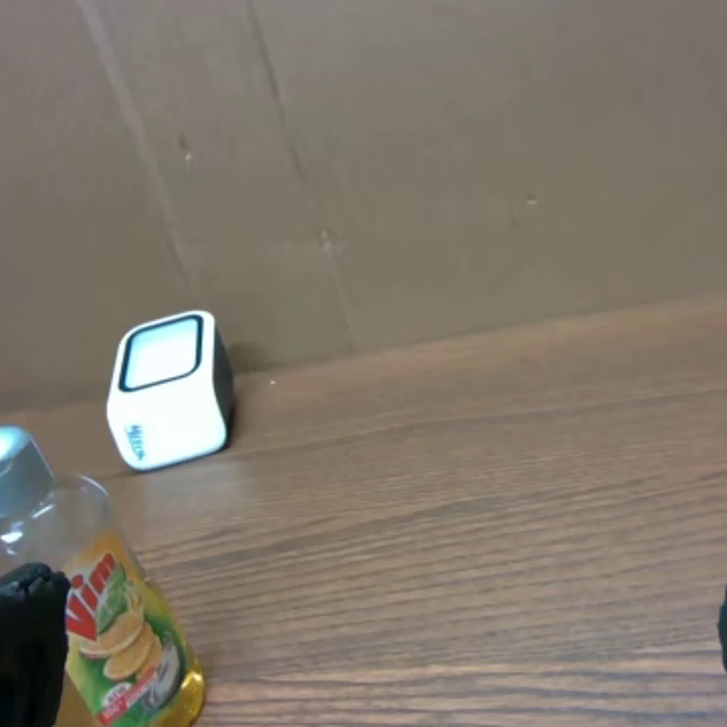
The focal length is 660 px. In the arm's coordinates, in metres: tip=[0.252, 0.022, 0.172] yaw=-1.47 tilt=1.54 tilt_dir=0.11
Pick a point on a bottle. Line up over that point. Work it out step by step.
Bottle: at (39, 513)
Where the gripper would land: below the picture
Error right in the picture ≈ -0.163 m
Error up in the picture ≈ 0.132 m
Picture right, in the arm's axes = (cos(yaw), sin(yaw)) = (cos(-1.47), sin(-1.47)) = (0.101, -0.995)
Picture up, in the arm's axes = (-sin(yaw), cos(yaw)) = (0.995, 0.101)
Move = error right · picture right + error up · picture up = -0.163 · (0.101, -0.995) + 0.132 · (0.995, 0.101) = (0.115, 0.176) m
New position = tip + move = (0.252, 0.022) + (0.115, 0.176) = (0.367, 0.198) m
Distance to move = √(0.115² + 0.176²) = 0.210 m
Already lined up (within 0.02 m)? 0.210 ≥ 0.02, so no
